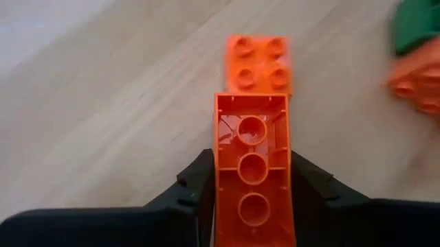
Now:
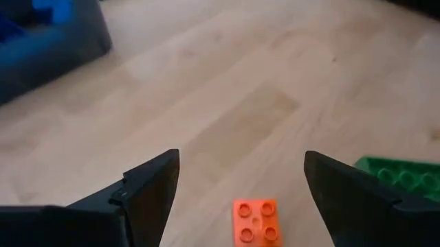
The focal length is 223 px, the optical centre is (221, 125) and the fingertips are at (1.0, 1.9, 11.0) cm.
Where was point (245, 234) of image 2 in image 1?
[244, 78]
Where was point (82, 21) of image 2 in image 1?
out of view
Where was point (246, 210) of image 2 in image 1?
[245, 48]
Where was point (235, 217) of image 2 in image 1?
[229, 56]
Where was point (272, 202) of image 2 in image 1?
[282, 39]
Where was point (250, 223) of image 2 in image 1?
[251, 63]
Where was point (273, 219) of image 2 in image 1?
[284, 60]
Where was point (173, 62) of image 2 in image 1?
out of view
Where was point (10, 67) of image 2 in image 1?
out of view
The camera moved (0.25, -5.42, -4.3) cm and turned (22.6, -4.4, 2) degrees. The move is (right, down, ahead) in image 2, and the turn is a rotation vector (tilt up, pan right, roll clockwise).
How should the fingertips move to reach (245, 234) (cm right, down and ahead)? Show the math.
Same point in image 1: (244, 78)
Lens distortion: small
Without the rotation = (244, 78) rotated by (-22.6, 4.4, -2) degrees = (261, 166)
Disparity in y = 166 - 234 = -68 px
Pixels from centre = 166 - 125 = 41 px
Depth = (focal length * move down - pixels from centre * move ahead) / disparity = (223 * (-5.42) - 41 * (-4.3)) / (-68) = (-1208.66 - (-176.3)) / (-68) = -1032.36 / (-68) = 15.2 cm
Right of the camera = (x - centre x) * depth / focal length = (245 - 221) * 15.2 / 223 = 1.6 cm
Down from the camera = (y - centre y) * depth / focal length = (234 - 125) * 15.2 / 223 = 7.4 cm
From the fingertips = (right, down, depth) - fingertips = (1.6, 7.4, 15.2) - (1.0, 1.9, 11.0) = (0.6, 5.5, 4.2) cm
Between the fingers? no
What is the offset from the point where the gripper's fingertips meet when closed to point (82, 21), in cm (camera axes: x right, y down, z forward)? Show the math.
Same point in image 1: out of view, so can't triangulate
Estimated depth: about 24.1 cm
Right of the camera: about -15.3 cm
Down from the camera: about -11.4 cm
From the fingertips = (right, down, depth) - fingertips = (-15.3, -11.4, 24.1) - (1.0, 1.9, 11.0) = (-16.3, -13.3, 13.1) cm
Between the fingers? no
